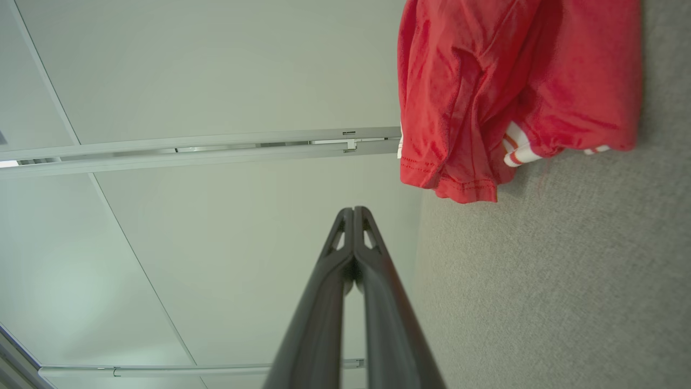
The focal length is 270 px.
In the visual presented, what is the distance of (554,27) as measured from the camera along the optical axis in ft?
0.41

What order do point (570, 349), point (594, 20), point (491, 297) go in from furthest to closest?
1. point (491, 297)
2. point (570, 349)
3. point (594, 20)

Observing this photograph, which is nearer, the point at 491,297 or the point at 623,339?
the point at 623,339

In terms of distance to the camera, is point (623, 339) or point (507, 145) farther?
point (507, 145)

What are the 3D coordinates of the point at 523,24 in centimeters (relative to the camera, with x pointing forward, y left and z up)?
(12.0, -8.2, 7.8)

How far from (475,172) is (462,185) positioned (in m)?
0.01

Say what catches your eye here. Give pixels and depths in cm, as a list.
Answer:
- cloth (486,81): 13.1 cm

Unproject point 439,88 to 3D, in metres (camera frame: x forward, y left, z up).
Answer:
(0.142, -0.050, 0.056)

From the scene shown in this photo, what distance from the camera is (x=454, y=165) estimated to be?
0.557ft

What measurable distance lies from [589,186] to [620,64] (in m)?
0.06

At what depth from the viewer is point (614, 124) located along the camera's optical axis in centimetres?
10.6

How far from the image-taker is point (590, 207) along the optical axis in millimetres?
133

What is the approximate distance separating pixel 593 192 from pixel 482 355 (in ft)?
0.59

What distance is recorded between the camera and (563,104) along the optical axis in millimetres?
125

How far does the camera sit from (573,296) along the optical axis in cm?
14.6

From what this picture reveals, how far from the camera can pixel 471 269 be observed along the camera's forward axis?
250 millimetres

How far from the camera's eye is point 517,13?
4.64 inches
